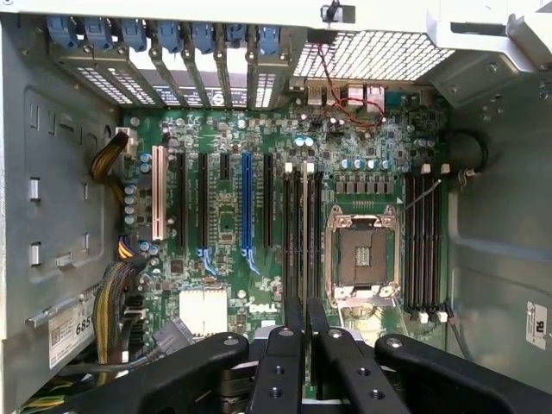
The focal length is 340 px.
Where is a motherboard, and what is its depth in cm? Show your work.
Location: (254, 209)
Opposite edges: (123, 218), (404, 216)
Size in the image = √((404 − 123)² + (218 − 216)²) = 281 px
Real size ≈ 27.8 cm
Distance from the camera = focal length × real size / size in the image = 340 × 27.8 / 281 = 33.6 cm
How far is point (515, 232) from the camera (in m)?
0.27
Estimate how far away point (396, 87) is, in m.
0.32
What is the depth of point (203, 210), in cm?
32.7
